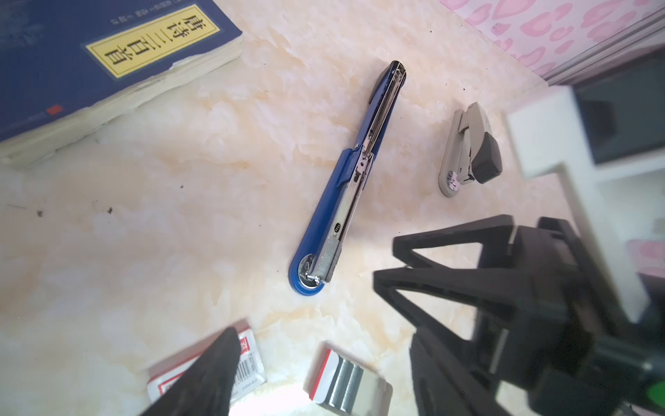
Express the long blue stapler's location in a fingertip-centered frame whose axes match the camera (x right, y down, z forward). Units: mm. 26, -79, 140
Please determine the vector pointing from the gripper's fingertips to the staples, with components in mm along the camera axes (x right, y down, z forward). 21, 101, 117
State the position of the dark blue book relative to the fingertips of the gripper as x, y, z values in mm, with the camera axes being x right, y down, z forward. -161, -145, 67
